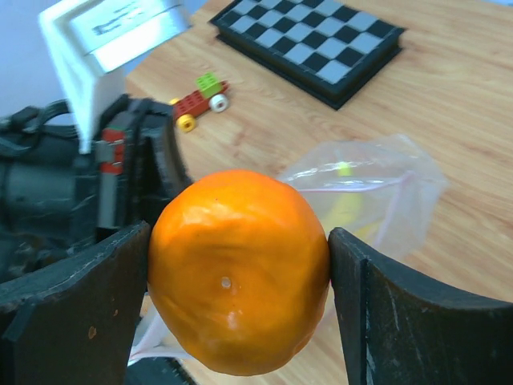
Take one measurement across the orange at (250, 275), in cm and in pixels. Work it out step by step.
True size ~ 6.9 cm
Edge pixels: (147, 258), (329, 289)
Size in pixels = sqrt((329 - 147)**2 + (289 - 258)**2) = 185 px
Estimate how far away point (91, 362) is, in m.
0.093
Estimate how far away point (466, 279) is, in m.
0.374
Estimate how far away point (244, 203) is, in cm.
11.8
